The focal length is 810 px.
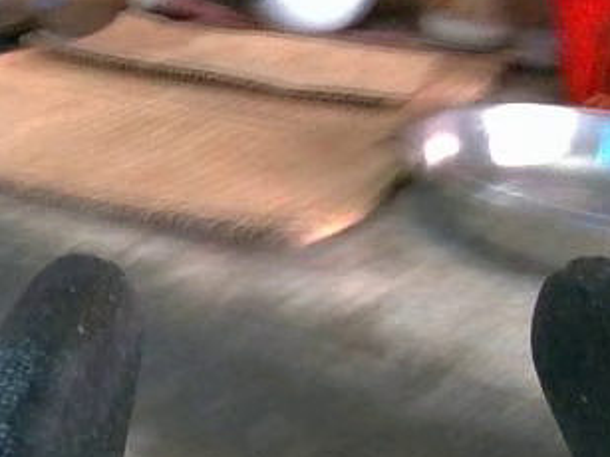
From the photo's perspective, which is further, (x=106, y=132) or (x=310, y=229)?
(x=106, y=132)

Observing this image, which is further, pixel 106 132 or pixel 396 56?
pixel 396 56

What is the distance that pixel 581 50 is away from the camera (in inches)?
19.28

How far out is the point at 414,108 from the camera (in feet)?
1.47

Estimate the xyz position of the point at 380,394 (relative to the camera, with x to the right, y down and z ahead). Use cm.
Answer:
(2.1, 4.6, 22.9)

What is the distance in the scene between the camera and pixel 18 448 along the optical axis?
0.201ft

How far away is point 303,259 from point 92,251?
71mm

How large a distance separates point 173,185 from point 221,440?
0.338 ft

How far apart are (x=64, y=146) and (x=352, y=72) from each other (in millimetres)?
217

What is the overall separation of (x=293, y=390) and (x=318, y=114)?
22.0 centimetres

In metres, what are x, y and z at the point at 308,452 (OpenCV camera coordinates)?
(0.001, 0.068, 0.247)

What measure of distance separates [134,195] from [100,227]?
0.02m

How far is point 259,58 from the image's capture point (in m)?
0.52

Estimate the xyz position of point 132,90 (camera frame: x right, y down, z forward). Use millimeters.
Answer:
(-98, -79, 452)

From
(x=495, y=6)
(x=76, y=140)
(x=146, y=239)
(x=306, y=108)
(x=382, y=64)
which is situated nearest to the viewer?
(x=146, y=239)

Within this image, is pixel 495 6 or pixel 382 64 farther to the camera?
pixel 495 6

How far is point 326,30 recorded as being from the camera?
67.3 centimetres

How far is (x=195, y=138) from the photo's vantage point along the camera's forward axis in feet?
1.24

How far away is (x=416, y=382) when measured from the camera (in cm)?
22.5

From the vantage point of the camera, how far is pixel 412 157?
1.059 feet

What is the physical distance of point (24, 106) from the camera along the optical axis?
0.41 metres

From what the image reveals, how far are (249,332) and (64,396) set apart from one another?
0.18m

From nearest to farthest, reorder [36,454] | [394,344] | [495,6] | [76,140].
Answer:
[36,454]
[394,344]
[76,140]
[495,6]
